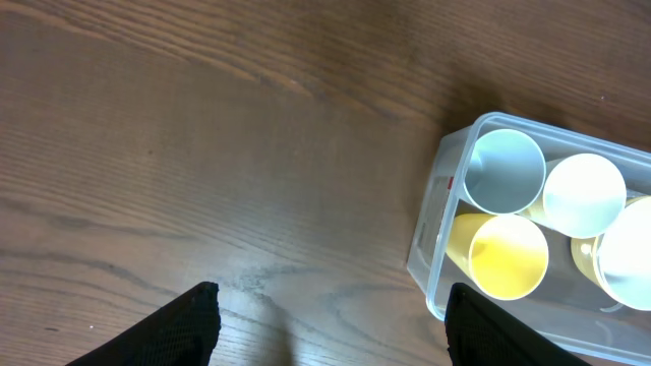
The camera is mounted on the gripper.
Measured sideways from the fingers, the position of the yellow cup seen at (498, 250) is 16.8 cm to the right.
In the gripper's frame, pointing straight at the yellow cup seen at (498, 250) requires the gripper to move down.
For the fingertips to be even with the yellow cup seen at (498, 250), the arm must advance 19.0 cm.
